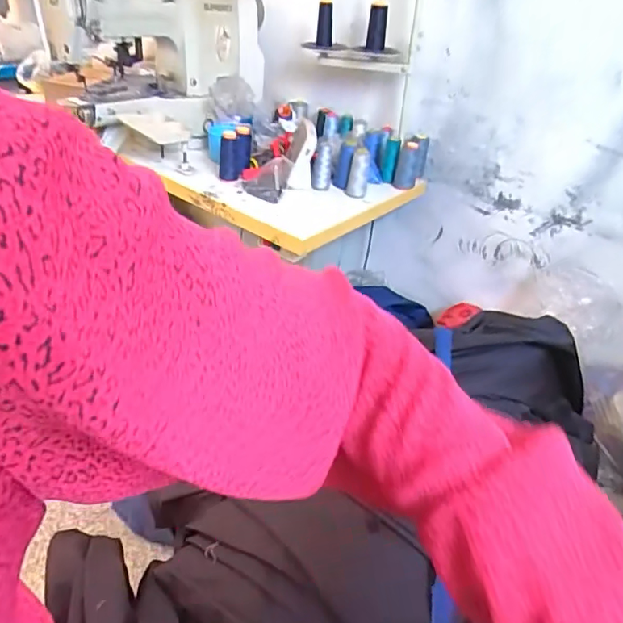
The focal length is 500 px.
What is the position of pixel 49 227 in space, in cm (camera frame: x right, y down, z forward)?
(-6.6, -2.1, 12.6)

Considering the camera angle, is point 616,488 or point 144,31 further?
point 144,31

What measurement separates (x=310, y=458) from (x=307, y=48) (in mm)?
1303

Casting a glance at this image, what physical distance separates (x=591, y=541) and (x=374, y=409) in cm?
11.2

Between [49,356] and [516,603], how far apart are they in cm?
20.8

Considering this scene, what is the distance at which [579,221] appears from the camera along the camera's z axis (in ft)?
3.81

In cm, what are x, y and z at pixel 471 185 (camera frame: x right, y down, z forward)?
(41.6, -32.8, 130.8)

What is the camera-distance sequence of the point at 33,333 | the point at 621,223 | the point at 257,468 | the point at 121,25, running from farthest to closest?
the point at 121,25
the point at 621,223
the point at 257,468
the point at 33,333

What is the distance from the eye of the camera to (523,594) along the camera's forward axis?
21.2 centimetres

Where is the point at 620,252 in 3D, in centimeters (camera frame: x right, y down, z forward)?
(70.4, -13.5, 114.9)

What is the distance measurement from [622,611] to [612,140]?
1.11m

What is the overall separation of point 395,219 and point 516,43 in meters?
0.52

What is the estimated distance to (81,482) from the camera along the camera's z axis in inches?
7.42

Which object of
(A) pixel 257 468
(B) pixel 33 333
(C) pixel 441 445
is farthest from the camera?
(C) pixel 441 445

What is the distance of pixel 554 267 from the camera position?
124.3 cm

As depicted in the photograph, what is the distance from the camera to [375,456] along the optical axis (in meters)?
0.26

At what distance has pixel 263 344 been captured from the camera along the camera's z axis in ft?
0.72

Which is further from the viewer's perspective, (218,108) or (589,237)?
(218,108)

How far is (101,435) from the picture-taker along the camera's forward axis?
15.1 cm

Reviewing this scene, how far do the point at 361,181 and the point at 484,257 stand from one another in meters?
0.41

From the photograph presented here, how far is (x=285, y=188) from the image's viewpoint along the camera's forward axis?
117.3 centimetres

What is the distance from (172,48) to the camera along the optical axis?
1.34 metres
